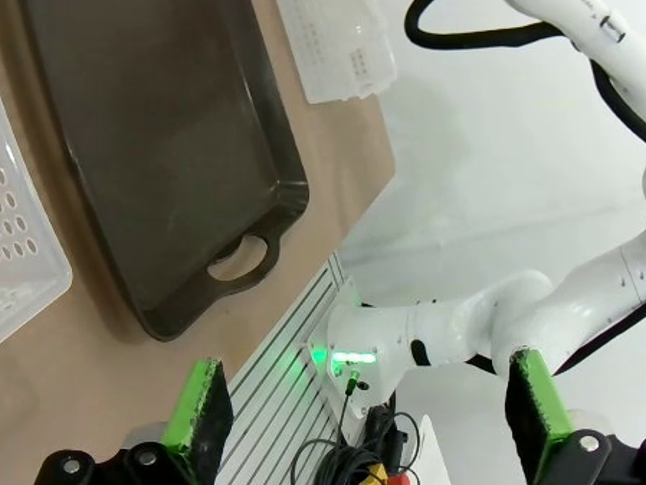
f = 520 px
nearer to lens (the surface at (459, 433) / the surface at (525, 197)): the surface at (525, 197)
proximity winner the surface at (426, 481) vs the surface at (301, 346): the surface at (301, 346)
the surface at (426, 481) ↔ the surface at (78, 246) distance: 1304 mm
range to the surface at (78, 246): 315 mm
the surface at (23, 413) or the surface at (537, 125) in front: the surface at (23, 413)
